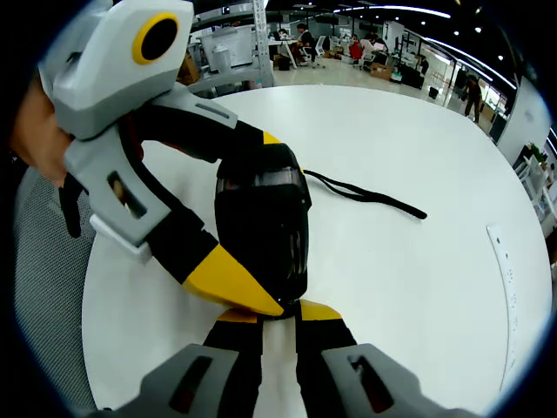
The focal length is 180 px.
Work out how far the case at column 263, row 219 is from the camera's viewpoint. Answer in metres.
0.073
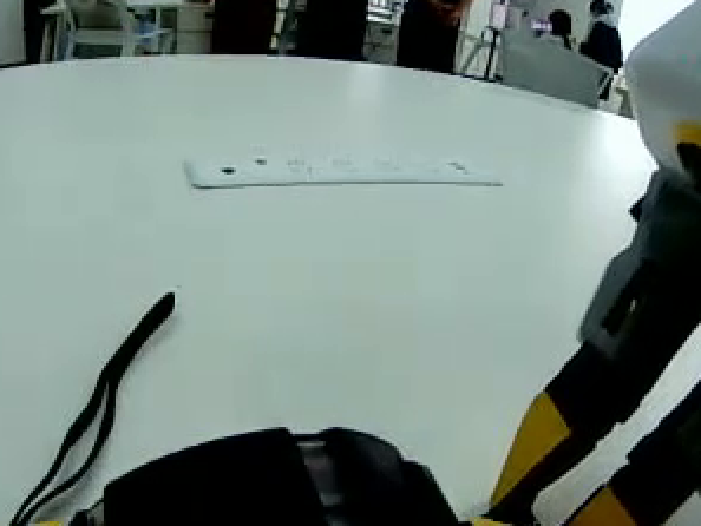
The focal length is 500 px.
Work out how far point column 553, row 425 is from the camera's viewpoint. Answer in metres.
0.148
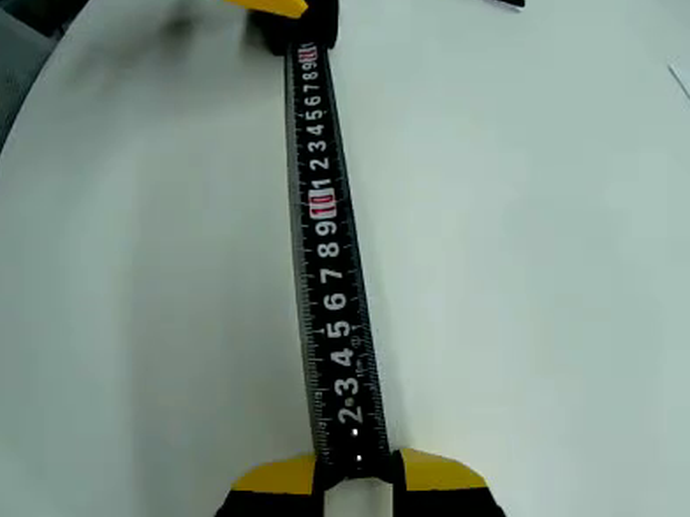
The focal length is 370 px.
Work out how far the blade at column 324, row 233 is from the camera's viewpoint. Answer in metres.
0.135
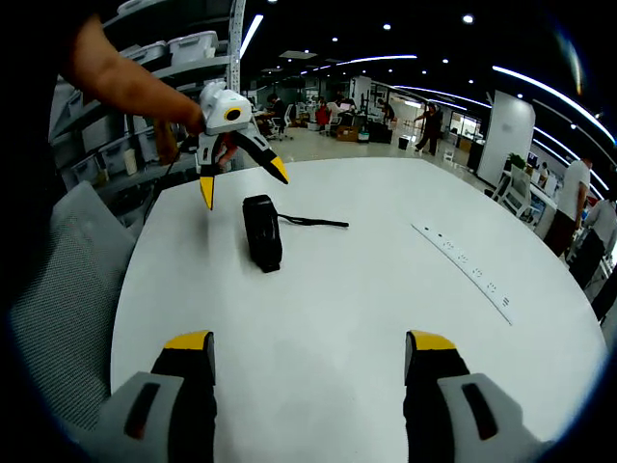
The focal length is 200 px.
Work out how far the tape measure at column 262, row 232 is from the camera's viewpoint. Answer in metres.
0.265
